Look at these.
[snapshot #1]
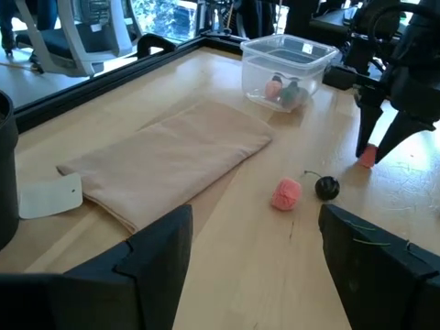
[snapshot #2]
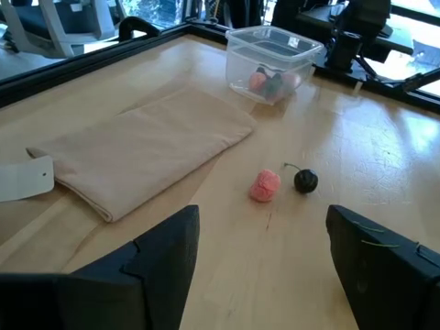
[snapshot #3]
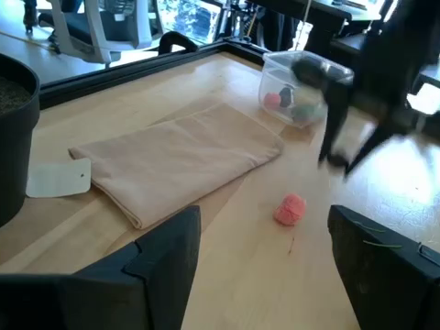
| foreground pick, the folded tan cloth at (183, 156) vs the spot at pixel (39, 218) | the spot at pixel (39, 218) |
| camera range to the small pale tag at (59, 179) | 0.253 m |
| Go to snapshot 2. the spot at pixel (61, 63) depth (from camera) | 0.418 m |
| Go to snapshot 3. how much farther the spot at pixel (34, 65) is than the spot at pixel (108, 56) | 0.812 m |
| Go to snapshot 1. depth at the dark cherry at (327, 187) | 0.304 m |
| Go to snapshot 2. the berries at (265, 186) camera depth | 0.286 m |
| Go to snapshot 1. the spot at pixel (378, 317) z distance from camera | 0.068 m |
